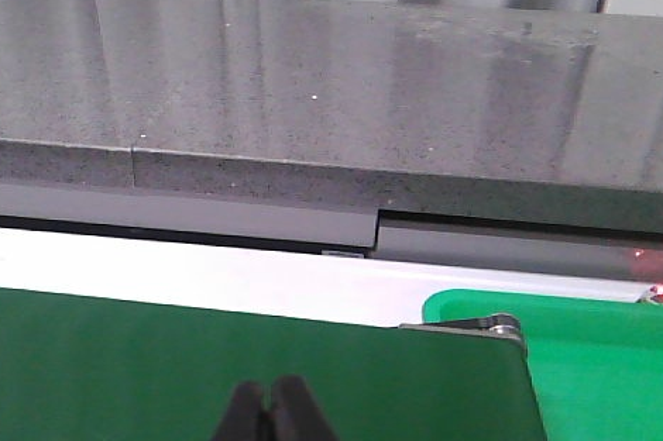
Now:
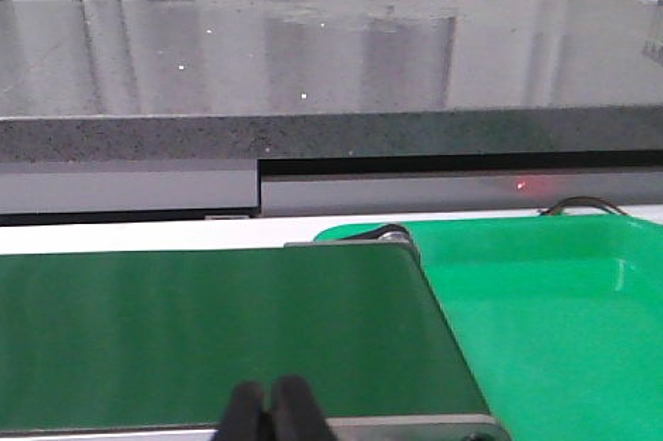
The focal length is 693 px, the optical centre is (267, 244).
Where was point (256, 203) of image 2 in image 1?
[371, 244]
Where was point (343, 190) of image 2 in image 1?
[458, 243]
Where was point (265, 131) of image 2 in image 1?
[390, 185]
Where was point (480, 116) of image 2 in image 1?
[607, 192]
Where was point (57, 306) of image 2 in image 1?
[199, 367]
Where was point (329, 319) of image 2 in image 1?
[436, 418]
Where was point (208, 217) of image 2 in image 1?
[324, 252]
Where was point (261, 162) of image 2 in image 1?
[382, 211]
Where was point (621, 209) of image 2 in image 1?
out of view
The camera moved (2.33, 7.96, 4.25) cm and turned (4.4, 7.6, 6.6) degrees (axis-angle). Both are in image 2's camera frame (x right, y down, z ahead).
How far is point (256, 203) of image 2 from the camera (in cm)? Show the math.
In image 1: (371, 244)
Lens distortion: small
Without the rotation = (371, 244) rotated by (-4.4, -7.6, -6.6) degrees = (281, 290)
Shift in y = 290 − 203 = 87 px
Pixels from centre = 290 − 244 = 46 px
Depth = (focal length × move down − pixels from centre × move ahead) ÷ shift = (693 × 7.96 − 46 × 4.25) ÷ 87 = (5516.28 − 195.5) ÷ 87 = 5320.78 ÷ 87 = 61.2 cm
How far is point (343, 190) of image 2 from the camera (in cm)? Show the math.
In image 1: (458, 243)
Lens distortion: small
Without the rotation = (458, 243) rotated by (-4.4, -7.6, -6.6) degrees = (364, 279)
Shift in y = 279 − 190 = 89 px
Pixels from centre = 279 − 244 = 35 px
Depth = (focal length × move down − pixels from centre × move ahead) ÷ shift = (693 × 7.96 − 35 × 4.25) ÷ 89 = (5516.28 − 148.75) ÷ 89 = 5367.53 ÷ 89 = 60.3 cm
